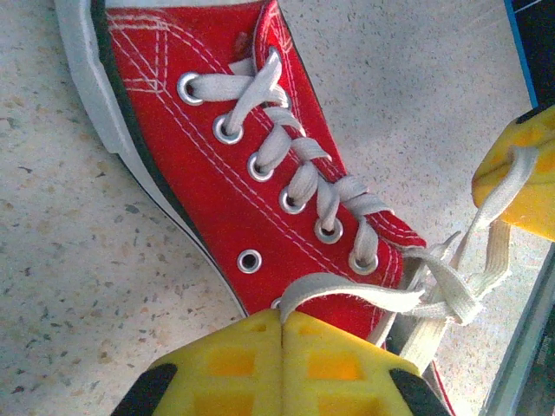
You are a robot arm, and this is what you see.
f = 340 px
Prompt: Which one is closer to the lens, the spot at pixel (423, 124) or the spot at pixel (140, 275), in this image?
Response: The spot at pixel (140, 275).

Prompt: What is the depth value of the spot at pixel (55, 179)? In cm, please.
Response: About 11.1 cm.

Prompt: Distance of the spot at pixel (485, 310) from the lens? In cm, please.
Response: About 30.2 cm.

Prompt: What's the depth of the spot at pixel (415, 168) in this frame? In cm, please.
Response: About 25.8 cm.

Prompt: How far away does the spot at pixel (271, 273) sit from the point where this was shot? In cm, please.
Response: About 11.4 cm.

